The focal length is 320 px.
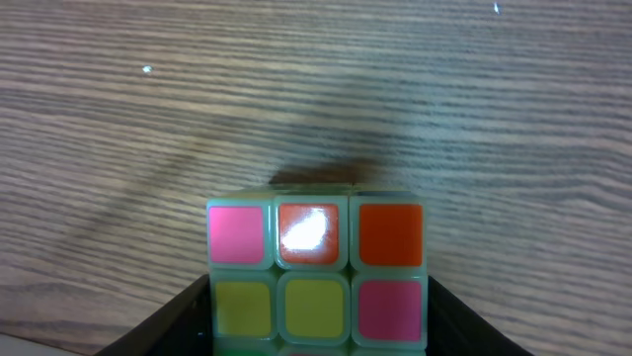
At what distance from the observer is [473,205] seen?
12.7 centimetres

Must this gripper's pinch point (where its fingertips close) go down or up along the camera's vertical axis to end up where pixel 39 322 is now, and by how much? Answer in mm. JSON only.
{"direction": "down", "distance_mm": 39}

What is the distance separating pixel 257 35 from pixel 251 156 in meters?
0.052

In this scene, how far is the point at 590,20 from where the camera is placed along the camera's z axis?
0.118 metres

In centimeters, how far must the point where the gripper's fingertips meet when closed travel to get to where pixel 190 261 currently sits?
7.7

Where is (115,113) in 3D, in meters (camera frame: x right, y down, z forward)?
(-0.093, -0.030, 0.150)

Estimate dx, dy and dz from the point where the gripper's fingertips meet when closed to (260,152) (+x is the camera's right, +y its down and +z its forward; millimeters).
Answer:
(-23, -45, 45)

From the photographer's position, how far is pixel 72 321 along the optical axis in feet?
0.518

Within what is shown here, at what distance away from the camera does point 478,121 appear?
0.125 meters

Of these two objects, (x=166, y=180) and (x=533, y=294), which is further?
(x=166, y=180)

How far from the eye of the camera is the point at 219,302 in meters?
0.083

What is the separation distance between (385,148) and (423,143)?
1.5 centimetres

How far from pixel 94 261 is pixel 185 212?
5.5cm

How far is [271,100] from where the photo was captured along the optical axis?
138mm

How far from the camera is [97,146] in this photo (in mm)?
152

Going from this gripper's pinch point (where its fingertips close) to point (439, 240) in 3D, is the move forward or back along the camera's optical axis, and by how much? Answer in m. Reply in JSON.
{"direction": "forward", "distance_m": 0.035}

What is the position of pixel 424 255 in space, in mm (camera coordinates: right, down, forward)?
(27, 19, 78)

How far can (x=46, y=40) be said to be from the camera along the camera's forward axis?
15.4 centimetres

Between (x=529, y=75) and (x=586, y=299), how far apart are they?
8.8cm

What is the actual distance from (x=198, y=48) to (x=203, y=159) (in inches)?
1.94

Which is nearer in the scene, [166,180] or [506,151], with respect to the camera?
[506,151]

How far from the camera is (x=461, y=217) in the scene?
0.128m

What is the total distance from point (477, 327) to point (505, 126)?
8.8 centimetres

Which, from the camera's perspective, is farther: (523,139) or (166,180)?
(166,180)

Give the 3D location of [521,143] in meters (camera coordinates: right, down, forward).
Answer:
(0.081, -0.013, 0.123)
